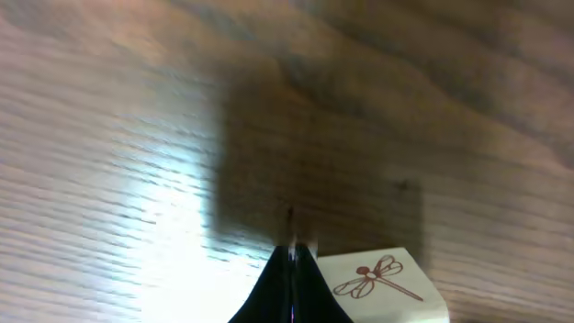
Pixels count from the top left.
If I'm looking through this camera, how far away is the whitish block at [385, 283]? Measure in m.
0.09 meters.
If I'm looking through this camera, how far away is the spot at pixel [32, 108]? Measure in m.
0.09 meters.
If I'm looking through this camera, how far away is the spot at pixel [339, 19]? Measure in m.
0.09 meters.
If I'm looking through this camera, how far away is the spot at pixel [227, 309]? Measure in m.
0.11 meters.
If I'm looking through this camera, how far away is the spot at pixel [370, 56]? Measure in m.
0.09 meters.
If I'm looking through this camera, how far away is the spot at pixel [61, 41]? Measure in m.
0.08 meters.
